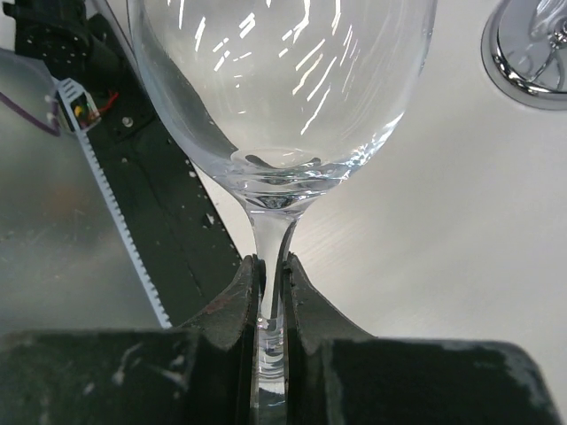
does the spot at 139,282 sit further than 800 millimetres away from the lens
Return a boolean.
False
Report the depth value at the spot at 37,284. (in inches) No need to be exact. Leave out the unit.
19
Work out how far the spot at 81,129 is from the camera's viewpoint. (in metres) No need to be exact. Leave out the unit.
0.49
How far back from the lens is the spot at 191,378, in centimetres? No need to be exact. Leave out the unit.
3
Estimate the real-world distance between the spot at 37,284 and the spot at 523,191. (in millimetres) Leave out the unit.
607
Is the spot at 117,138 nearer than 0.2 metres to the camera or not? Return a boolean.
False
